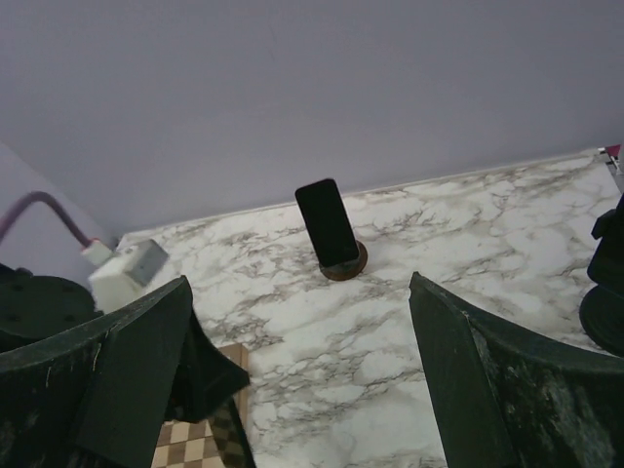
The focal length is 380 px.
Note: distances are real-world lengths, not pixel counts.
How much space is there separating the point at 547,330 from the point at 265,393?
1.392ft

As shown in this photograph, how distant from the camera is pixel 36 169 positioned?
900 millimetres

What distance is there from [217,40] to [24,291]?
52.2 cm

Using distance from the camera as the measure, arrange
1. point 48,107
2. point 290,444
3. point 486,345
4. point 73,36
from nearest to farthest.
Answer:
1. point 486,345
2. point 290,444
3. point 73,36
4. point 48,107

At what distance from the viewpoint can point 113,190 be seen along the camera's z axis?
92.9 centimetres

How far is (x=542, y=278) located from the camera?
1.857 ft

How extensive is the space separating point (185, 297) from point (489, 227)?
618mm

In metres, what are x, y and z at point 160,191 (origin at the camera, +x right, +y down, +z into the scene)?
(-0.369, -0.106, 0.912)

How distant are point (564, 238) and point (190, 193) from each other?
760mm

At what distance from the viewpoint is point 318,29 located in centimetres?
58.6

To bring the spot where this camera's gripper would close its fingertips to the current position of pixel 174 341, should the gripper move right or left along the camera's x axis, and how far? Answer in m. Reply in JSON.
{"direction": "left", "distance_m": 0.042}

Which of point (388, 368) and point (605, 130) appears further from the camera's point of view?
point (605, 130)

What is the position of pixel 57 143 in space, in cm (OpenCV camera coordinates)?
(-56.5, -20.2, 83.0)

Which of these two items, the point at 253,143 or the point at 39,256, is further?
the point at 39,256

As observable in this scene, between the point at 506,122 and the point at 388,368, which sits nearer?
the point at 388,368

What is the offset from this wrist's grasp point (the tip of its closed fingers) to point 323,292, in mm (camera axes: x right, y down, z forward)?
(21, 81, 541)

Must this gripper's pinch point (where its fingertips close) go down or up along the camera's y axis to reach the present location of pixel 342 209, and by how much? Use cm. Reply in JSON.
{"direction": "up", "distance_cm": 6.4}

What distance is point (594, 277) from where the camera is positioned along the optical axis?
401 mm

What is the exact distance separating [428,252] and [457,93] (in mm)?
272

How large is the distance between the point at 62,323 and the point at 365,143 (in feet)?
2.018

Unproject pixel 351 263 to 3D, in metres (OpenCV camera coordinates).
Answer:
(0.064, 0.048, 0.669)

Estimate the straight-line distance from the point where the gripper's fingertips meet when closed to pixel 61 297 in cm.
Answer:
18.0

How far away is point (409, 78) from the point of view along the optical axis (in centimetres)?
62.9

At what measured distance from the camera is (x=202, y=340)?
0.335m

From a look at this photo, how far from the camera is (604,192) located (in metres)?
0.618

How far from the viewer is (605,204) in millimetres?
605

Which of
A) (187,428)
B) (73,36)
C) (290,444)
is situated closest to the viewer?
(290,444)
